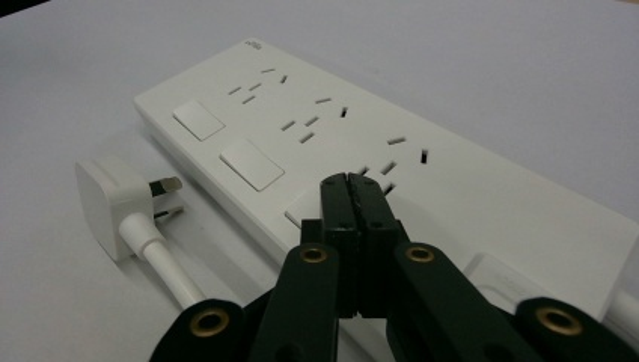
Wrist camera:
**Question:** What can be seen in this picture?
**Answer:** A closed black gripper is in front of a white multi-socket power strip with switches, and a white plug on a cord lies to the left.

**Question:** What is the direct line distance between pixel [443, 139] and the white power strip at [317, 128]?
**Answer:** Close to 54 mm.

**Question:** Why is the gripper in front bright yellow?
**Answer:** The gripper isn't yellow; it's black, with brass-coloured rings at its joints.

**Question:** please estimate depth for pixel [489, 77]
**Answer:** Roughly 199 mm.

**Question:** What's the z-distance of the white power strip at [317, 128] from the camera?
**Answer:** That's 145 mm.

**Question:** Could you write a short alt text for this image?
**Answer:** A black gripper reaches over a white power strip with a white plug lying beside it on a pale surface.

